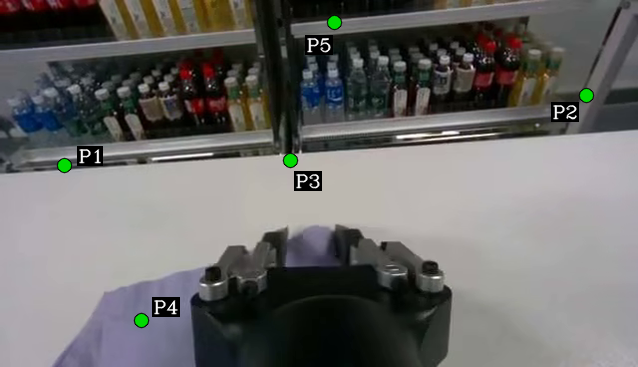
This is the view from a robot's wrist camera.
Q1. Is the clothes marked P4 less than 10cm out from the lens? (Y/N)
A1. N

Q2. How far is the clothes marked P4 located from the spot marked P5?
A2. 95.1cm

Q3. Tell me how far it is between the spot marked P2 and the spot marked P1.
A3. 169.7cm

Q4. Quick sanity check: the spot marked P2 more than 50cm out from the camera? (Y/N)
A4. Y

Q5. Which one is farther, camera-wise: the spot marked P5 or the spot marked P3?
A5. the spot marked P5

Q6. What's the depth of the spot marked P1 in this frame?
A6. 113.3cm

